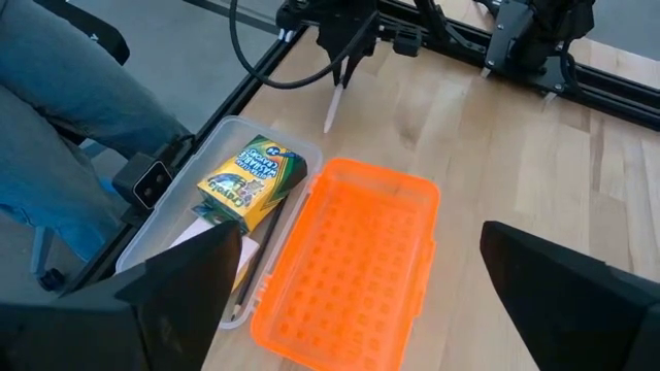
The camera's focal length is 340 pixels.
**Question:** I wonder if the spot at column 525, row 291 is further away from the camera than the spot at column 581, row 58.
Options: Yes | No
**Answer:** No

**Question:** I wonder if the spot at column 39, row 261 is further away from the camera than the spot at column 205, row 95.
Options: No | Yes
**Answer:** No

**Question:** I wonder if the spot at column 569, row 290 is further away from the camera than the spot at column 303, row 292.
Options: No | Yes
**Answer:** No

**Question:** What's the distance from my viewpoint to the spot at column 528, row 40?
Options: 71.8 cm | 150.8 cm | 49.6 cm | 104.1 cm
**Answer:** 49.6 cm

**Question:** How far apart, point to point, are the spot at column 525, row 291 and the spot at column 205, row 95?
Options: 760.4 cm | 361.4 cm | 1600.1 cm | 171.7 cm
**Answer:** 171.7 cm

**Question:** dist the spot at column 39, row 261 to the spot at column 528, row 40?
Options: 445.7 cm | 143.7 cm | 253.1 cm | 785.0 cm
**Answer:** 143.7 cm

